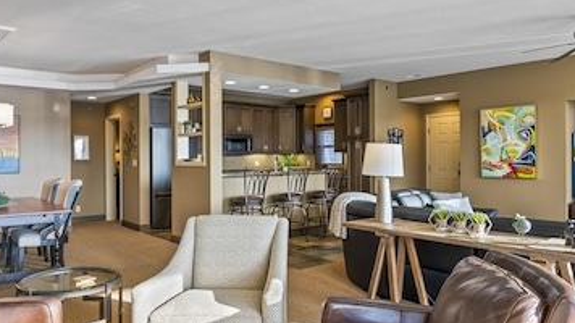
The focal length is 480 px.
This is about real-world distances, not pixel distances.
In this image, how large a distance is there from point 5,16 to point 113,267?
2.75 metres

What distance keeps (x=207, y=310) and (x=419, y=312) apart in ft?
3.37

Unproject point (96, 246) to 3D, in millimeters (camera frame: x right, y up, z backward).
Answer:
(-2581, -1141, -6528)

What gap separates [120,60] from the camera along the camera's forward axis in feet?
20.6

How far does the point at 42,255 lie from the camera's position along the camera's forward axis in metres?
5.79

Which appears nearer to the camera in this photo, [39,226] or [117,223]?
[39,226]

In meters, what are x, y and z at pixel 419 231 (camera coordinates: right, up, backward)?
(0.96, -0.51, -3.49)

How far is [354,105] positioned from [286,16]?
4.42 m

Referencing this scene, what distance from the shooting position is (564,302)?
1447 millimetres

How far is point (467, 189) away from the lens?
7388mm

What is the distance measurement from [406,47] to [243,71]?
2.06 meters

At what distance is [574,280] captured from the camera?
2.89m

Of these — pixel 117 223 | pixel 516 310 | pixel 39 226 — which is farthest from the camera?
pixel 117 223

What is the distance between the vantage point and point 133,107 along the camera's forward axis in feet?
26.5

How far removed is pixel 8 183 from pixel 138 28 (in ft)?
13.1

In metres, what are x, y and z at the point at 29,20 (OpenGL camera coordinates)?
(-2.35, 1.29, -4.40)

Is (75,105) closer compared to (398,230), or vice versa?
(398,230)

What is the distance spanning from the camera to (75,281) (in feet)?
8.70

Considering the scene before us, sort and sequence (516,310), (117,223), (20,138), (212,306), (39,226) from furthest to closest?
1. (117,223)
2. (20,138)
3. (39,226)
4. (212,306)
5. (516,310)

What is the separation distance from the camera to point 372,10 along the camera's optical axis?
13.9ft

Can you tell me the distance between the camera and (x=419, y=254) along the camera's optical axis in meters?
3.94

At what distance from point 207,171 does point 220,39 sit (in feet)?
5.24

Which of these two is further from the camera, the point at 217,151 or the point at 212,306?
the point at 217,151
